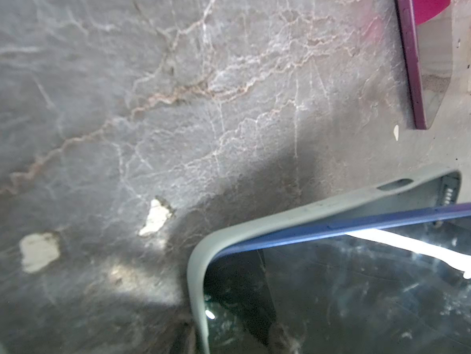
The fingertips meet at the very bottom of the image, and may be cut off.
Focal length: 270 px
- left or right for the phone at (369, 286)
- Right, as far as I can tell.
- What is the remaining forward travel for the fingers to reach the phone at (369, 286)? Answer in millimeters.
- The phone at (369, 286): 7 millimeters.
